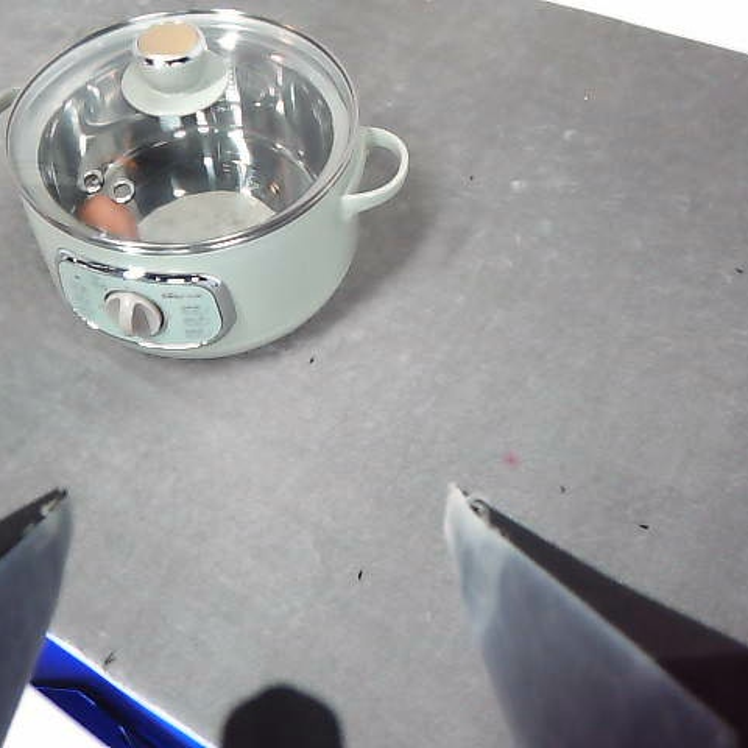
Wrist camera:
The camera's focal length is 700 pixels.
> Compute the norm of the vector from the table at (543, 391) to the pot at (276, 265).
About 21.6 centimetres
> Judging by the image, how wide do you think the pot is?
About 24.7 centimetres
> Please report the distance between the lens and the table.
About 50.5 centimetres
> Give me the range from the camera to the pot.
About 44.9 centimetres
